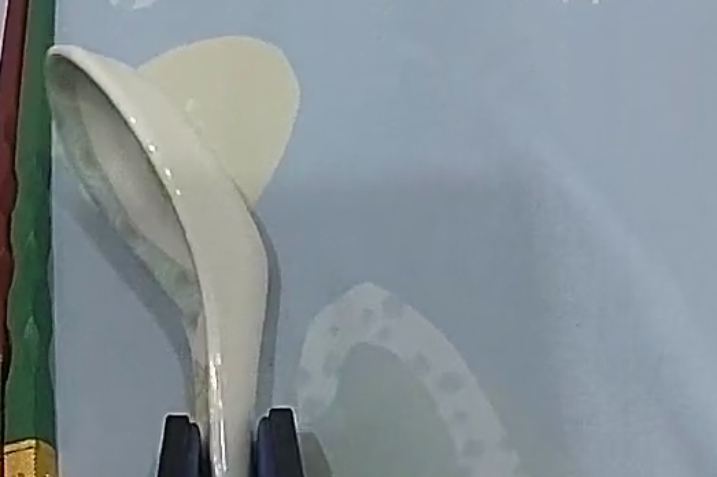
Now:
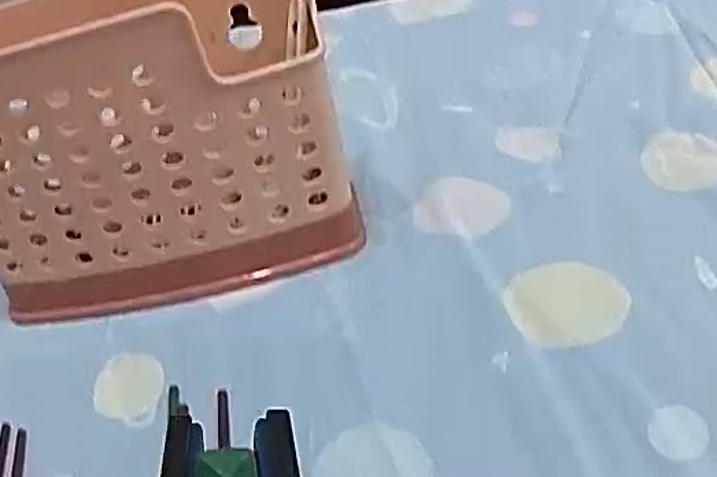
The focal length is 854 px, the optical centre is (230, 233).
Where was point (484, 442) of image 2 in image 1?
out of view
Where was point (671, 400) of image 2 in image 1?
out of view
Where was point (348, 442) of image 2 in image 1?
out of view
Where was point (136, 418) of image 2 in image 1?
out of view
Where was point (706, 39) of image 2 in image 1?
out of view
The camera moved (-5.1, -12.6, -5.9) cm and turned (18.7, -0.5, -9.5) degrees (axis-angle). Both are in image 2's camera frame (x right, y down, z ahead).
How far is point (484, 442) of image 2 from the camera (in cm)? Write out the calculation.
In image 1: out of view, so can't triangulate
Depth by eye ~ 29.5 cm
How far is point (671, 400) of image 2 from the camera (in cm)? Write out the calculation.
In image 1: out of view, so can't triangulate
Depth by eye ~ 28.1 cm
